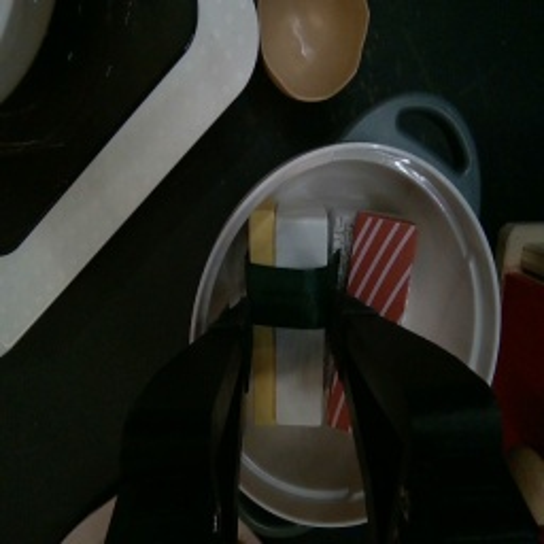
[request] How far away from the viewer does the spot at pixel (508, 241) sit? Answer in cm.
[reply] 18.0
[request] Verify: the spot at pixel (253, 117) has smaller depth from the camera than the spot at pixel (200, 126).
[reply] no
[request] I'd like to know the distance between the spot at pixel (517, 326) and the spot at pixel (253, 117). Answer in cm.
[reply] 15.6
